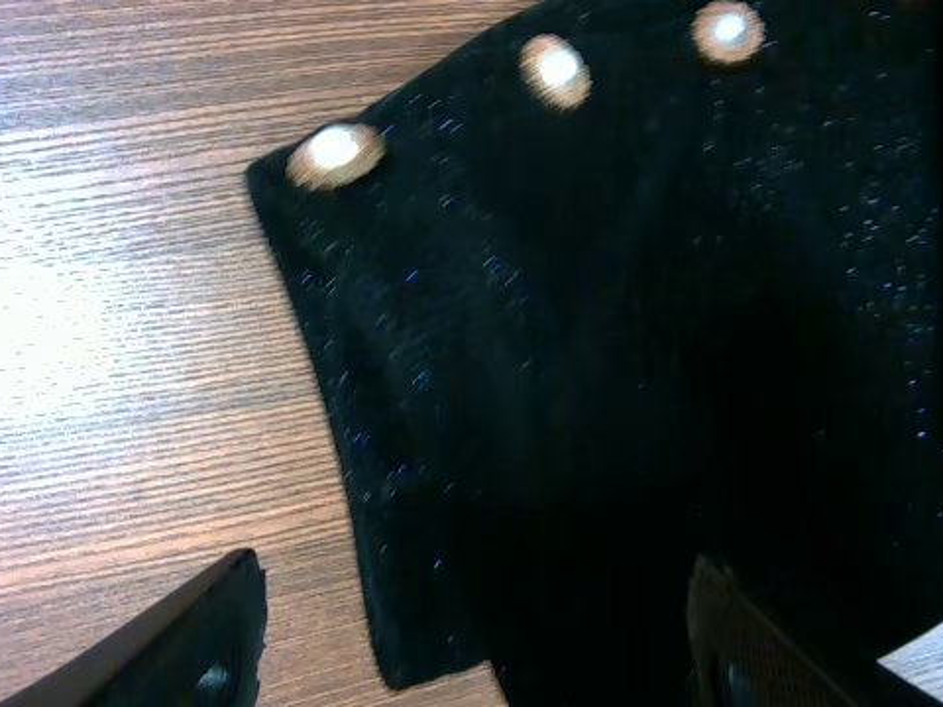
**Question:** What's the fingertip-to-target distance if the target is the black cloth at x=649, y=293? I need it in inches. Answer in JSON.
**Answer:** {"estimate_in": 6.2}

